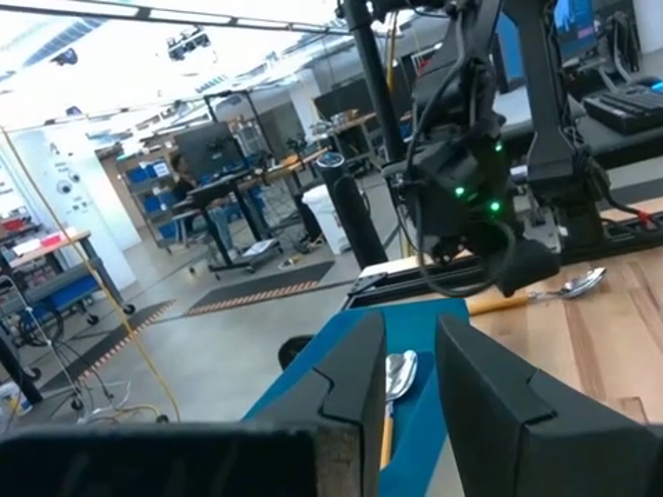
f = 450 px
Per the end effector's camera, does it need to go up or down to point at the spoon seen at (401,363)? Answer: Down.
Tell me whether the jaws would still fall short of the spoon seen at (401,363) once pushed 80 cm along their axis. True or false? Answer: False.
